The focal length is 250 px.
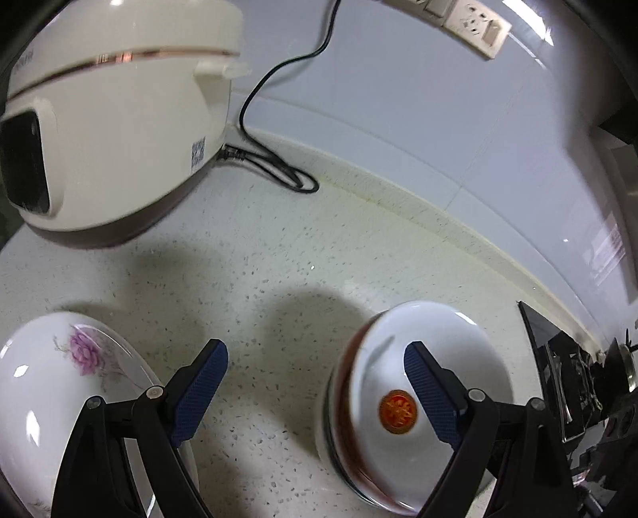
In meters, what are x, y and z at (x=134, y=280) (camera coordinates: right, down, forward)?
(-0.144, 0.006, 0.157)

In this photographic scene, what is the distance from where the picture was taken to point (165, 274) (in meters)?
0.172

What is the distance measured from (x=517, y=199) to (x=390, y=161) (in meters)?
0.241

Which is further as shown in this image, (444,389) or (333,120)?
(333,120)

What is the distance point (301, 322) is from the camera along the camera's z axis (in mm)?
190

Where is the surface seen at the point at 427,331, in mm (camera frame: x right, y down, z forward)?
(71, 38, 142)

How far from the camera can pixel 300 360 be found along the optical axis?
0.555 ft

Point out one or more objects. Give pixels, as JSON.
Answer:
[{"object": "orange-red round emblem", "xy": [397, 411]}]

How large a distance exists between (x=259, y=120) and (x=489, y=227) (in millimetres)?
427

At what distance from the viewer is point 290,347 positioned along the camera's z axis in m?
0.174

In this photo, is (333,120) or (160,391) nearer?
(160,391)

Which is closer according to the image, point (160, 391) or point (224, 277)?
point (160, 391)

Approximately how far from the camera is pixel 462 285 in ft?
1.029

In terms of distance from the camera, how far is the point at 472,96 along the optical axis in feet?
0.732

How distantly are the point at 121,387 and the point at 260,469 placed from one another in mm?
94

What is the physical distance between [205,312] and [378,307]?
15.4 centimetres

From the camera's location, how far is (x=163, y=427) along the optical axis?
0.053m

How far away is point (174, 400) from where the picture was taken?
0.213ft
